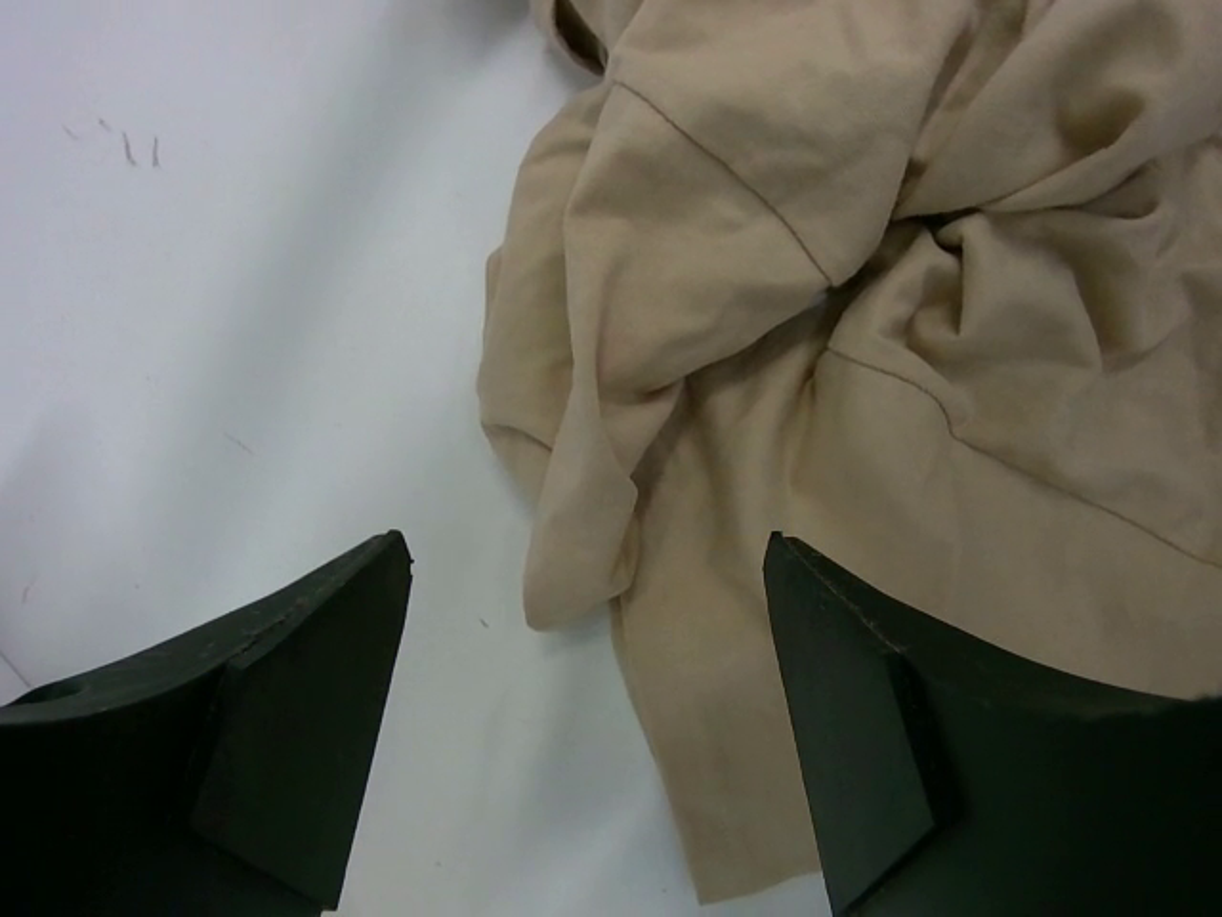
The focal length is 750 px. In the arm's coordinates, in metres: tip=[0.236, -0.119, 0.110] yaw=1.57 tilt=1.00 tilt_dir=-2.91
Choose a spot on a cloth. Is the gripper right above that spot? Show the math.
Cloth: at (854, 276)
Where the gripper would land: (700, 542)
Gap right in the image ≈ 0.052 m
Gap up in the image ≈ 0.076 m
Image right, in the arm's axes = (cos(yaw), sin(yaw)) = (cos(1.57), sin(1.57)) = (0.001, 1.000)
Image up, in the arm's axes = (-sin(yaw), cos(yaw)) = (-1.000, 0.001)
Move = gap right × image right + gap up × image up = 0.052 × (0.001, 1.000) + 0.076 × (-1.000, 0.001) = (-0.076, 0.052) m
Target = tip + move = (0.236, -0.119) + (-0.076, 0.052) = (0.160, -0.067) m
Distance to move = √((-0.076)² + 0.052²) = 0.092 m
Lined up (within 0.02 m)? 0.092 ≥ 0.02, so no
